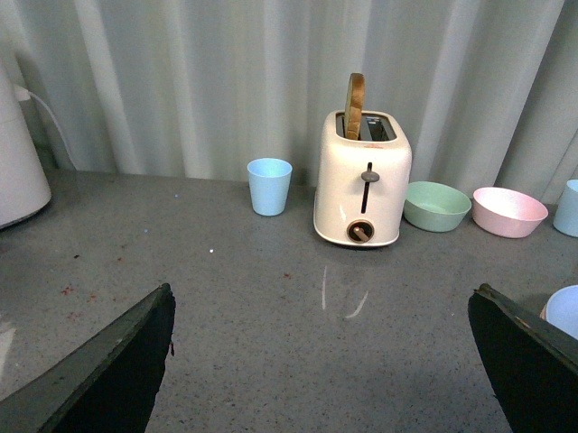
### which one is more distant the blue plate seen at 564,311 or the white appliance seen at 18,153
The white appliance

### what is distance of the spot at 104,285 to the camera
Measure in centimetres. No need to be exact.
Approx. 48 cm

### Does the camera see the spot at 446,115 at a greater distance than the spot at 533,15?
Yep

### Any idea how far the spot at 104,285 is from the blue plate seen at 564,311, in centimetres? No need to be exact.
Approx. 59 cm

